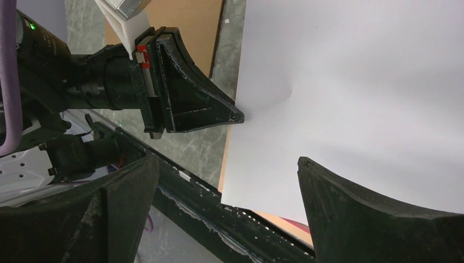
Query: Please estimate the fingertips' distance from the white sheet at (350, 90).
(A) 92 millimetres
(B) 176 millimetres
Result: (B) 176 millimetres
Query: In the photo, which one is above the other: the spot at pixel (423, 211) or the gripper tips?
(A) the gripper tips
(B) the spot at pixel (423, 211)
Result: (A) the gripper tips
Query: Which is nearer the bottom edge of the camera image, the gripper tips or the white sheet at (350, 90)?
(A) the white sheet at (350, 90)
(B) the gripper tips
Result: (B) the gripper tips
